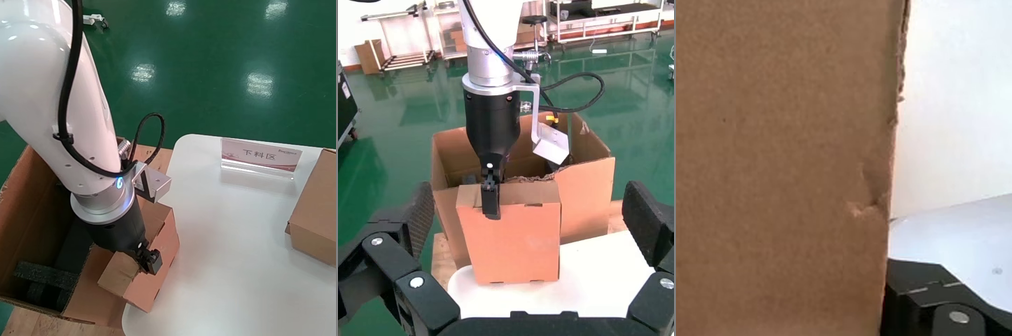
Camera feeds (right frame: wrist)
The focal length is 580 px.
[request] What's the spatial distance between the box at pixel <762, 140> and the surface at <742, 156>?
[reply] about 0.5 cm
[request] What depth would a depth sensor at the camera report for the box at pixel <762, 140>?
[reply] about 11.5 cm
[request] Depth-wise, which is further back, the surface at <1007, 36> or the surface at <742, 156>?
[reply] the surface at <1007, 36>
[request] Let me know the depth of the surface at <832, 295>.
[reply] about 12.9 cm
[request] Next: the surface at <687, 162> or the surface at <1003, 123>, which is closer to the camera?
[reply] the surface at <687, 162>
